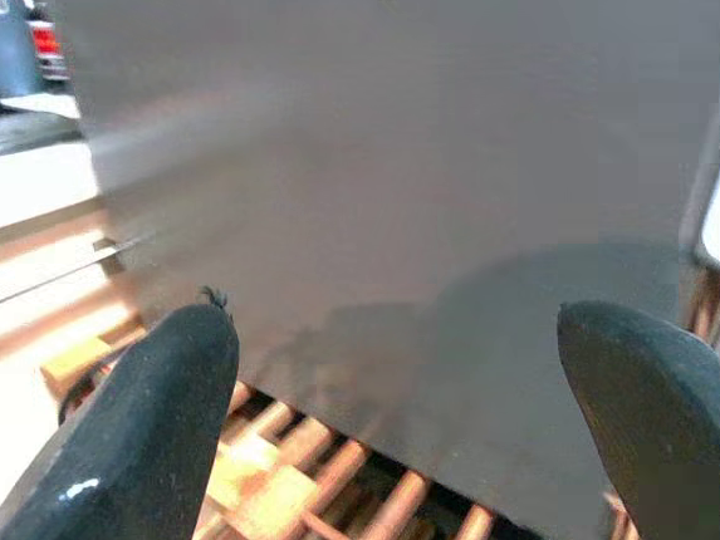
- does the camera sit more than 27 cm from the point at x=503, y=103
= No.
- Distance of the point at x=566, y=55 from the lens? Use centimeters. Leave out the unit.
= 18.2
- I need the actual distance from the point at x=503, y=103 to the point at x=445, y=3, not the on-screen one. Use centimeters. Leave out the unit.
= 4.5
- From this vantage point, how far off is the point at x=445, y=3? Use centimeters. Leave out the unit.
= 19.8
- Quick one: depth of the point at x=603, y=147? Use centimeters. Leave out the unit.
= 18.9
